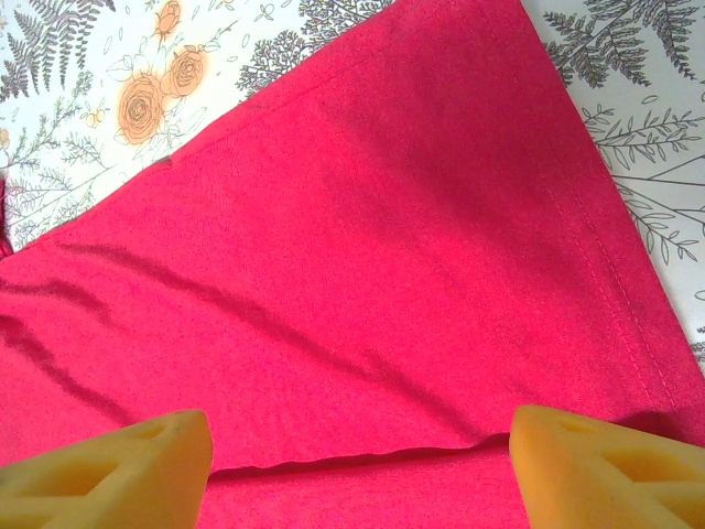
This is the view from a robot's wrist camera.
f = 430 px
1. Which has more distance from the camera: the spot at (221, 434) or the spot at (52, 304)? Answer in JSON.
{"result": "spot at (52, 304)"}
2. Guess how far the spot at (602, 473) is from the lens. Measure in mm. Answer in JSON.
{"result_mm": 63}
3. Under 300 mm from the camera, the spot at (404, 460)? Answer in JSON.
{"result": true}
